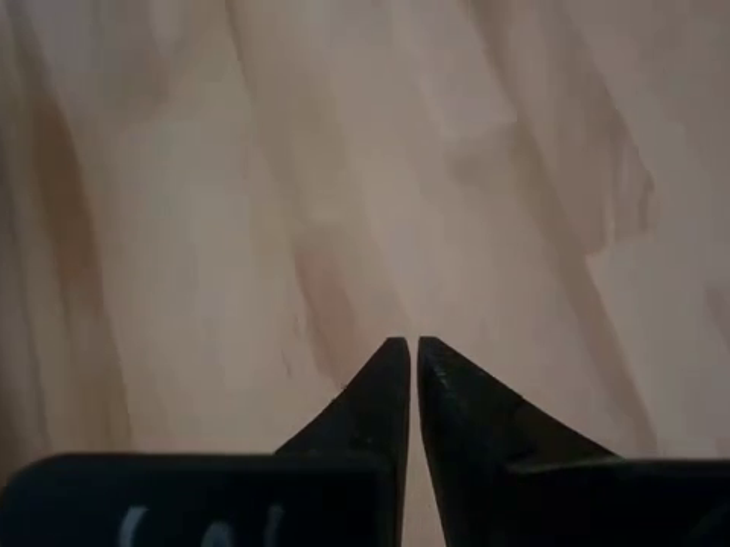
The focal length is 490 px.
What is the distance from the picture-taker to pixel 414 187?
0.898 ft

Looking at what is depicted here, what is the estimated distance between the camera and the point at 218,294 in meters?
0.277

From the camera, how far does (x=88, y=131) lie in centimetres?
30.8

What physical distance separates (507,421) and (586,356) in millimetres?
206

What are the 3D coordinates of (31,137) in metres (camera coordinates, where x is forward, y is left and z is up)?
(0.313, 0.211, 0.086)

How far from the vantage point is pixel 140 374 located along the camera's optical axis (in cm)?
27.5

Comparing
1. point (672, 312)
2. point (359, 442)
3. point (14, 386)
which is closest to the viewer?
point (359, 442)

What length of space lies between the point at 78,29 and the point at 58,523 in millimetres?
379

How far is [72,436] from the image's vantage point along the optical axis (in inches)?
10.80

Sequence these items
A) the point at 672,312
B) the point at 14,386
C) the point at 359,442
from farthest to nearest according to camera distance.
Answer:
the point at 14,386, the point at 672,312, the point at 359,442

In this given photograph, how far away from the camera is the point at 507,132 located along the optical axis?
272 millimetres

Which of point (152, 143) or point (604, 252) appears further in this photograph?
point (152, 143)

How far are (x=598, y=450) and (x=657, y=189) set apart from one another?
24.1cm

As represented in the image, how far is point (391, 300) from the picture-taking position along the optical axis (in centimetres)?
26.5

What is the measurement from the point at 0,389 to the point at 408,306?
0.239 metres

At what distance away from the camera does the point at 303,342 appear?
0.267 meters

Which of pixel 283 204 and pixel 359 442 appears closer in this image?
pixel 359 442

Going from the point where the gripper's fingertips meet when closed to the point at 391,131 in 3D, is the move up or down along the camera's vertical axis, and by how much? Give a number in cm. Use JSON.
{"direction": "up", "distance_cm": 10.1}

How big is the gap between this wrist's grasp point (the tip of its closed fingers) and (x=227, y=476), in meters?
0.077

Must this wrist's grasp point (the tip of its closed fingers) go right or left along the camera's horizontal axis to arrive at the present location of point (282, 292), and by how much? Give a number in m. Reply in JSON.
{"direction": "left", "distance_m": 0.058}

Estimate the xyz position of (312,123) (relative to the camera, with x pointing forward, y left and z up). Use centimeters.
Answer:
(28.8, 3.0, 8.7)

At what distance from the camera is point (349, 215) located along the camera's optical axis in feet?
0.904

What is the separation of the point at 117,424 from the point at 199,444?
49 millimetres

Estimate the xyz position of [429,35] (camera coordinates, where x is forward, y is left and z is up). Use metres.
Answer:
(0.289, -0.038, 0.140)

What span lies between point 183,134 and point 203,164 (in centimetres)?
2.5

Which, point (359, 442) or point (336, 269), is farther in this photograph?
point (336, 269)

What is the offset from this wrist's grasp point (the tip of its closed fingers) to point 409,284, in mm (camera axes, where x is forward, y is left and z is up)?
(156, -12, 14)
